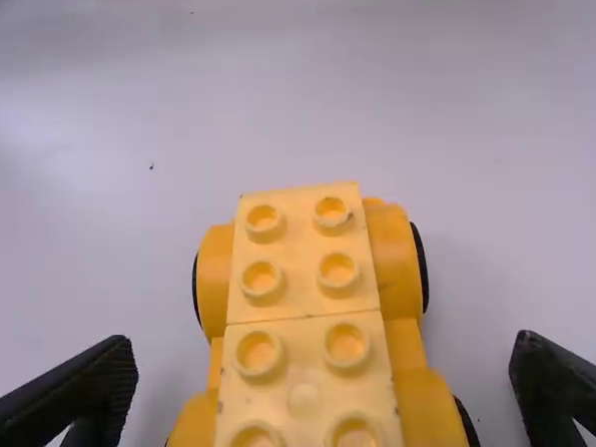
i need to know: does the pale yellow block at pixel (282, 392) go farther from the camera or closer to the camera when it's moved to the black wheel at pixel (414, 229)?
farther
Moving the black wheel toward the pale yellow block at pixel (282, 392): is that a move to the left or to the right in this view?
left
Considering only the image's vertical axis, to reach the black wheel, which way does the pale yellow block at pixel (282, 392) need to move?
up
